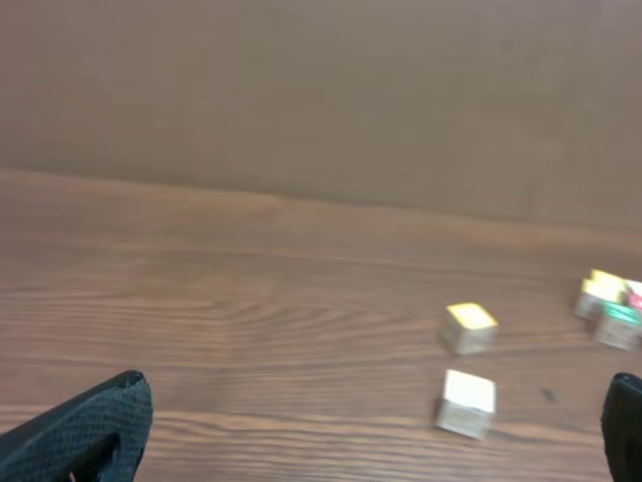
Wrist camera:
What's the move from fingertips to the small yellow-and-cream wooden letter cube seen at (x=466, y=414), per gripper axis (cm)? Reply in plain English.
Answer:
6.5 cm to the right, 16.2 cm down and 14.2 cm forward in the gripper frame.
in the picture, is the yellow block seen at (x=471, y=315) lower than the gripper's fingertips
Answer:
No.
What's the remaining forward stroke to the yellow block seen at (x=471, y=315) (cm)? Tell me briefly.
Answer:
About 24.0 cm along the axis.
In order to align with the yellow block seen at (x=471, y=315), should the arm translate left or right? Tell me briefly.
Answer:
For the yellow block seen at (x=471, y=315), it's right.
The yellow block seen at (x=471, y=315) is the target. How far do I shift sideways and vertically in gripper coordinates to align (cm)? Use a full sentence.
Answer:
Move the gripper 8.7 cm to the right and 15.1 cm down.
